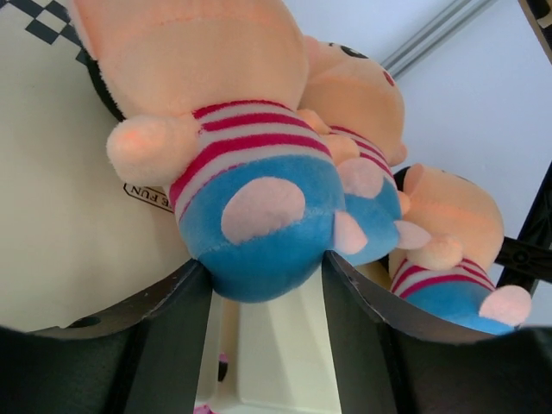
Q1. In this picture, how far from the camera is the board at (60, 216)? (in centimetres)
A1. 13.5 cm

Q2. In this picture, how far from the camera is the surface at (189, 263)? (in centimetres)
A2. 12.3 cm

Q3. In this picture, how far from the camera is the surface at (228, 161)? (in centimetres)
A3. 11.9 cm

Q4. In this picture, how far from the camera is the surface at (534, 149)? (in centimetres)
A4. 45.1 cm

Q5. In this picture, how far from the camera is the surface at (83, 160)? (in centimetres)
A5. 15.4 cm

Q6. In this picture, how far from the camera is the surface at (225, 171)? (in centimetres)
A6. 11.8 cm

